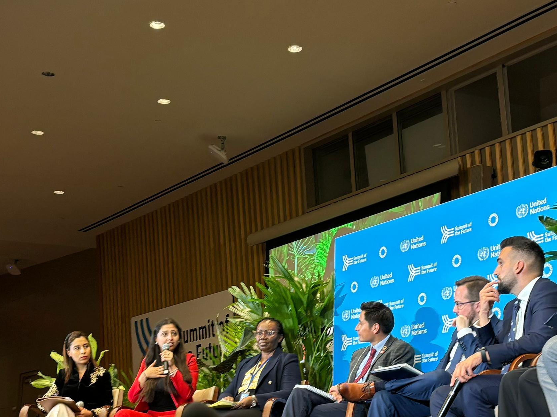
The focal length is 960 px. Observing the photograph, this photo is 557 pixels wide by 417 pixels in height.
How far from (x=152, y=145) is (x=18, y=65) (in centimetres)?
180

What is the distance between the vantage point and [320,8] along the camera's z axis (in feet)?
22.0

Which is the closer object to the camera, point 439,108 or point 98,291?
point 439,108

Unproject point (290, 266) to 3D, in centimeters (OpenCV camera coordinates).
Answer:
(11, 51, 837)

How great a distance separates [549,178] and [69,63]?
157 inches

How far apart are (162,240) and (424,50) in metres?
4.42

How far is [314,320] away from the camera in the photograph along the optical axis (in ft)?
21.8

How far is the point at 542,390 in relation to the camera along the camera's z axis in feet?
8.91

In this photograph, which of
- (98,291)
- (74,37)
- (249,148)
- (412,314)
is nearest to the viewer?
(412,314)

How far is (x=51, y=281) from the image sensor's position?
13.8 metres

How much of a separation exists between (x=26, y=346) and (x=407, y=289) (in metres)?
9.63

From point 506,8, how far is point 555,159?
1.11 meters

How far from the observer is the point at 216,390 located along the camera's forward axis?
16.6 ft

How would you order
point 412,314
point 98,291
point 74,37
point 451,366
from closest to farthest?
1. point 451,366
2. point 412,314
3. point 74,37
4. point 98,291

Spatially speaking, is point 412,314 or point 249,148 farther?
point 249,148

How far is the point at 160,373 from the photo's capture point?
4.97 m

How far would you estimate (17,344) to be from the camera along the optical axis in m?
14.7

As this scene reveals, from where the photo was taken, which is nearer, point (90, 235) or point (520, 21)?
point (520, 21)

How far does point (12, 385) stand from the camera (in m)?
14.8

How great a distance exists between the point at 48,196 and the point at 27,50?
361cm

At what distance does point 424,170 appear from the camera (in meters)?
7.49

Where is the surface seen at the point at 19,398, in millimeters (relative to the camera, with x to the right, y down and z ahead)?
(-3933, 2906, 14614)

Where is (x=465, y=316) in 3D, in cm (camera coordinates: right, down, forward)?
(78, 45, 393)
